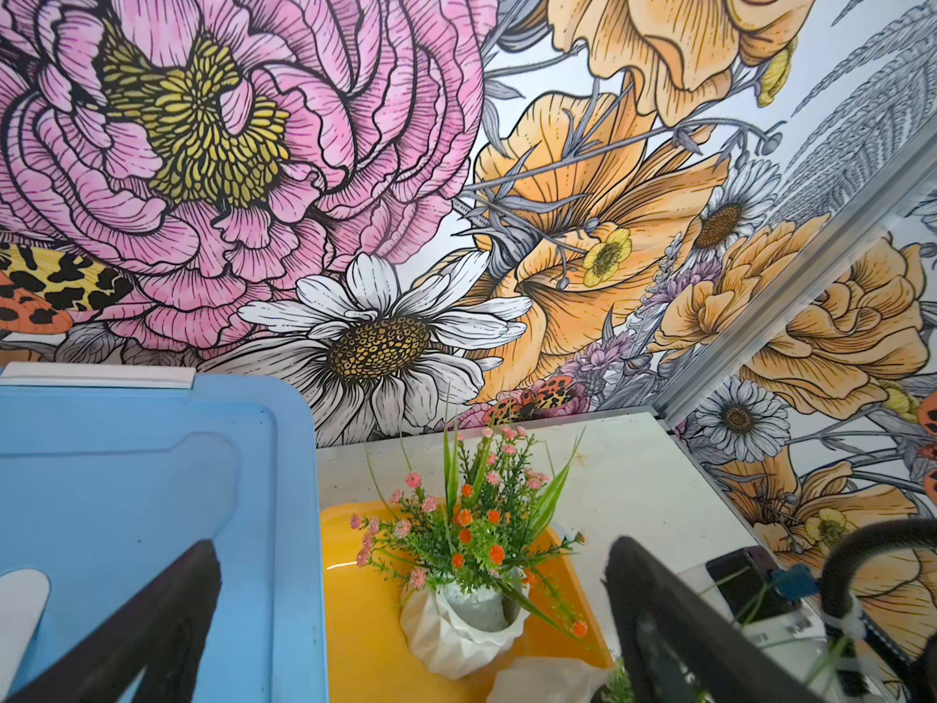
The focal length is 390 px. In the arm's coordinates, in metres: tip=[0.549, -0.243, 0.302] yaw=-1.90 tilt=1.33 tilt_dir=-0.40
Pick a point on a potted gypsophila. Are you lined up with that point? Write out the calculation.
Potted gypsophila: pixel (455, 543)
Going straight down, the gripper lands at: (341, 676)
Offset right in the image ≈ 0.082 m
Offset up in the image ≈ 0.089 m
Image right, in the arm's axes = (cos(yaw), sin(yaw)) = (cos(-1.90), sin(-1.90)) = (-0.323, -0.946)
Image up, in the arm's axes = (-sin(yaw), cos(yaw)) = (0.946, -0.323)
Move = offset right · image right + offset up · image up = 0.082 · (-0.323, -0.946) + 0.089 · (0.946, -0.323) = (0.058, -0.106) m
New position = tip + move = (0.549, -0.243) + (0.058, -0.106) = (0.607, -0.349) m
Length of the move = √(0.058² + (-0.106)²) = 0.121 m
Lined up (within 0.02 m)? 0.121 ≥ 0.02, so no
